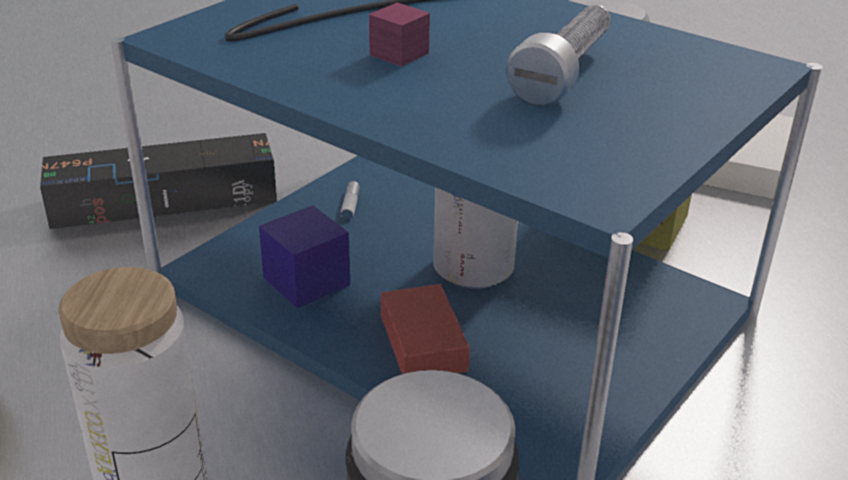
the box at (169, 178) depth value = 80.9 cm.
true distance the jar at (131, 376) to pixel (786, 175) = 43.4 cm.
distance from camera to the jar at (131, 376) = 49.4 cm.
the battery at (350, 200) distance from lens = 80.6 cm.
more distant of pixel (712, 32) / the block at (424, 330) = Pixel (712, 32).
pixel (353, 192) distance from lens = 81.7 cm.
